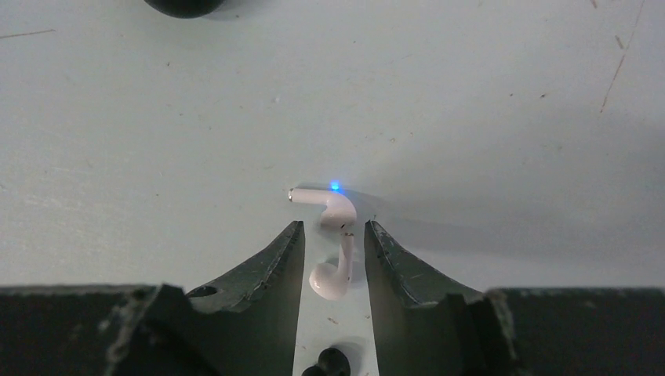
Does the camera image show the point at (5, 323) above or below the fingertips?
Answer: Below.
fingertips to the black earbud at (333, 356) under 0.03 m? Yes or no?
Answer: No.
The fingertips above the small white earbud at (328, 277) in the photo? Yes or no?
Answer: Yes.
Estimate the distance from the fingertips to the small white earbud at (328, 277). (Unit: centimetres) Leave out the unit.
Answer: 2.7
